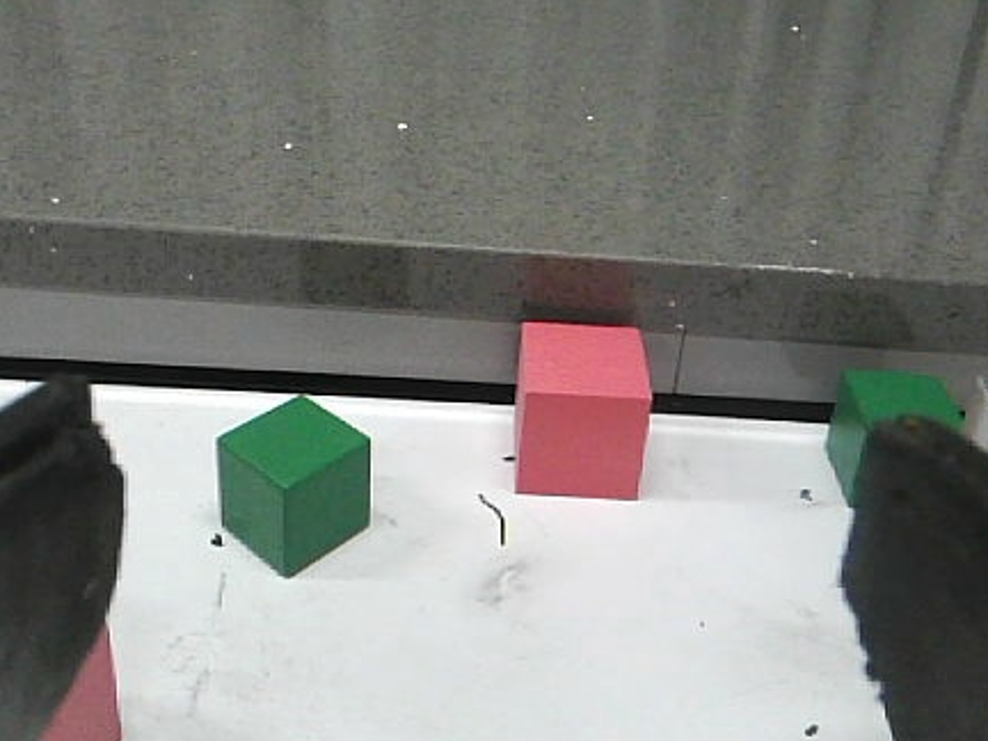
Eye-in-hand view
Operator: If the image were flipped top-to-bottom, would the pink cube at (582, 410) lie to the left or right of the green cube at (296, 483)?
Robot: Right.
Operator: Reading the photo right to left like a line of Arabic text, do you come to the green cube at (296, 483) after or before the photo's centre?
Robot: After.
